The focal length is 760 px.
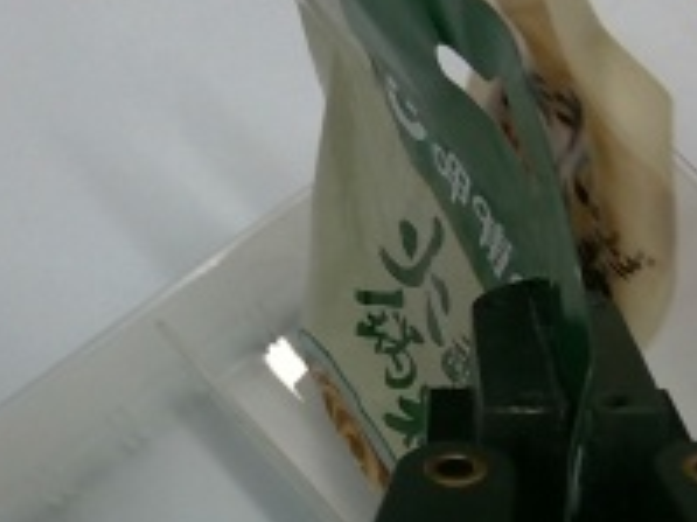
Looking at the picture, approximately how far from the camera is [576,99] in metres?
0.091

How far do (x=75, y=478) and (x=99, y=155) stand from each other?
0.356 ft

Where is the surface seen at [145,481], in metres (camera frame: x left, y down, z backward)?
(0.060, 0.066, -0.236)

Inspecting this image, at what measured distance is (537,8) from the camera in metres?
0.095

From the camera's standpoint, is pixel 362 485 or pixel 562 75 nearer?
pixel 562 75

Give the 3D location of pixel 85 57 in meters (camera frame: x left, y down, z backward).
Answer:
(0.092, -0.072, -0.293)

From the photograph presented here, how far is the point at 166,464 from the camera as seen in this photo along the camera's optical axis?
238 mm

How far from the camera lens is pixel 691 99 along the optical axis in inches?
11.66

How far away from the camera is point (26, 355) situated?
0.251m

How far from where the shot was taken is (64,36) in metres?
0.296

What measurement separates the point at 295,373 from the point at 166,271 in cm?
5.5

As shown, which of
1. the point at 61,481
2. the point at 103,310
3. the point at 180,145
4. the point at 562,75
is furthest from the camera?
the point at 180,145

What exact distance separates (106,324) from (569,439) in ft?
0.666

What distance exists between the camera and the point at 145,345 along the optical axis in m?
0.252

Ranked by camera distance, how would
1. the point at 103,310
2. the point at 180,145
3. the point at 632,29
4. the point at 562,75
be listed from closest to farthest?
the point at 562,75
the point at 103,310
the point at 180,145
the point at 632,29

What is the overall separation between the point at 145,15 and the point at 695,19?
0.222 m

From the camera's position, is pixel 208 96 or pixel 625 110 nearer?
pixel 625 110

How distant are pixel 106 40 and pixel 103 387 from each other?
0.129 m

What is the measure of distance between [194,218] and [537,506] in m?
0.208

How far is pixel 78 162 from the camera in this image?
0.276 m

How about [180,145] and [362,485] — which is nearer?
[362,485]

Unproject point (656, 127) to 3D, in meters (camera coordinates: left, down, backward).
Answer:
(-0.045, -0.020, -0.106)

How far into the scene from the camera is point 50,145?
0.915 ft
